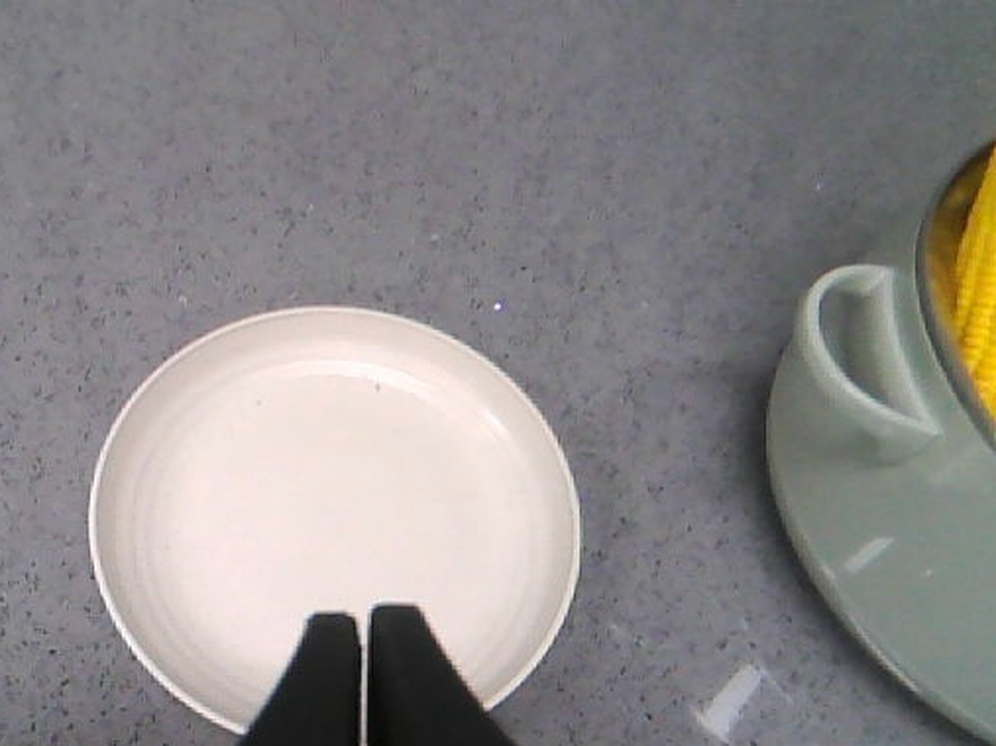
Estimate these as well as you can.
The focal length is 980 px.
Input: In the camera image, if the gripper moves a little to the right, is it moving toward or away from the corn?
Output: toward
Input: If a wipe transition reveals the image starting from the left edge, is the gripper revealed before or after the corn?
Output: before
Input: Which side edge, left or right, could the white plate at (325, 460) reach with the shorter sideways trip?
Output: left
